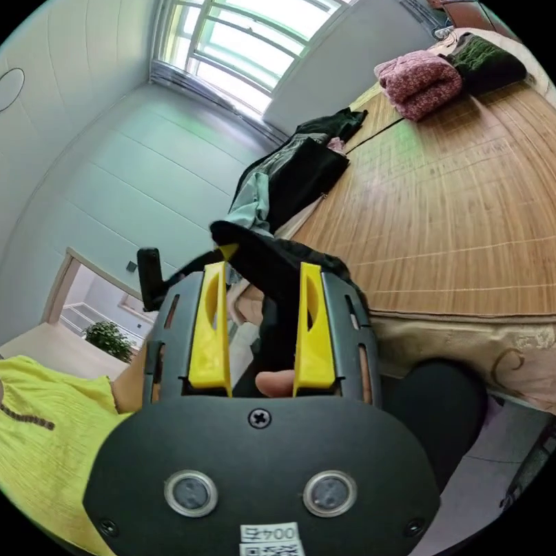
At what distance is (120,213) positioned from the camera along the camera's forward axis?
82.30 inches

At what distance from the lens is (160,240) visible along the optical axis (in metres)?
2.408

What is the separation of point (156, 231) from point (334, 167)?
251.3 cm

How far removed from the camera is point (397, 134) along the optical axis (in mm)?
647

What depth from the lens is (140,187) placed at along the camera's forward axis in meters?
2.232

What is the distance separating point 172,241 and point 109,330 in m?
2.064

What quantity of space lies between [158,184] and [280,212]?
2414mm

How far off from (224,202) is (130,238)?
1.568 metres

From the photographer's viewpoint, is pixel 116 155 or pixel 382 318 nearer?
pixel 382 318

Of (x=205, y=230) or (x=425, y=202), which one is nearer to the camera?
(x=425, y=202)

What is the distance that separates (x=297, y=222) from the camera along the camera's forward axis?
105.5 cm

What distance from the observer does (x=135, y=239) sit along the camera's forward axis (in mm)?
2212

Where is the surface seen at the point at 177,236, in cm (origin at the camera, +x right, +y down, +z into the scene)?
(-146.3, -60.0, 252.9)

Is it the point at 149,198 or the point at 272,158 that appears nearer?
the point at 272,158

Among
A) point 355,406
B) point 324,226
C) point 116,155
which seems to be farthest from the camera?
point 116,155

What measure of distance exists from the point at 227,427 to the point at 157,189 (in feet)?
10.656

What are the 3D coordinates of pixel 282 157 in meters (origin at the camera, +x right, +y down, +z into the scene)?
(0.046, -0.824, 1.173)

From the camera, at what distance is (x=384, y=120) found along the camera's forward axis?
0.783 metres

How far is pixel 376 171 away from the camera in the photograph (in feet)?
2.220

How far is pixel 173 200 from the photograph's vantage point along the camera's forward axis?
8.182 feet

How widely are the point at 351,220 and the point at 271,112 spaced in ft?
11.000

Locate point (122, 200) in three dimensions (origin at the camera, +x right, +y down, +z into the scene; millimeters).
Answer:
(-2254, -1137, 2101)

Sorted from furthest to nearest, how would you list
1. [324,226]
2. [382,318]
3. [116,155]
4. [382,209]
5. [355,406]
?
[116,155], [324,226], [382,209], [382,318], [355,406]
